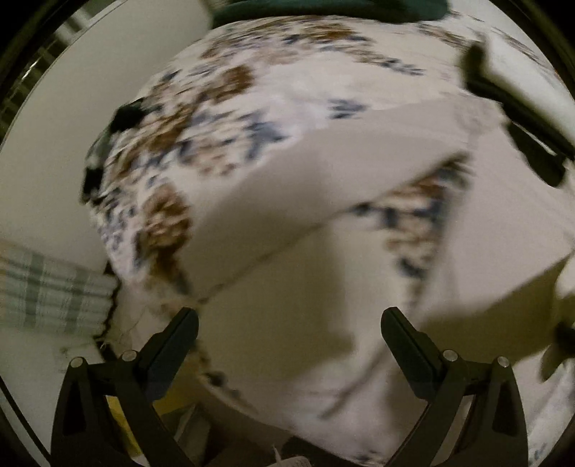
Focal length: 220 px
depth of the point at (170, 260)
0.293 metres
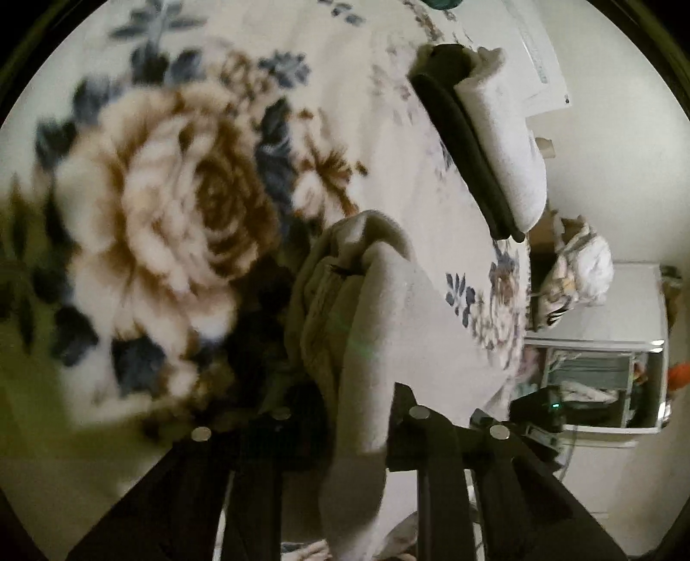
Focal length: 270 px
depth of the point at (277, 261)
0.120 metres
